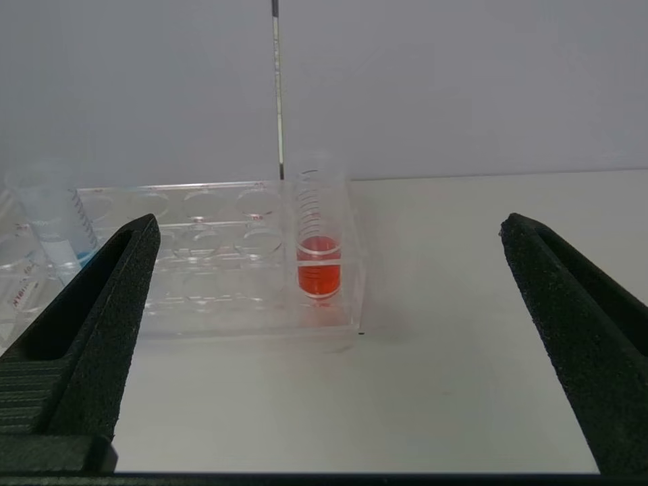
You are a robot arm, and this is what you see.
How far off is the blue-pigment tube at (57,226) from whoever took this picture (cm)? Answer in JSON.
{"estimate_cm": 22.8}

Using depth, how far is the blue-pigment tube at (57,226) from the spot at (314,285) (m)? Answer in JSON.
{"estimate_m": 0.156}

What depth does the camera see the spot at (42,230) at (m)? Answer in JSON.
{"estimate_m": 0.228}

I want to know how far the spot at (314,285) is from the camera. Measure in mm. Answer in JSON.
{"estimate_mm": 288}

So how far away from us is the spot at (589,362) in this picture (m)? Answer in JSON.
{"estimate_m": 0.087}

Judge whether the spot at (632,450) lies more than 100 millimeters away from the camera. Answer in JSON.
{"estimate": false}

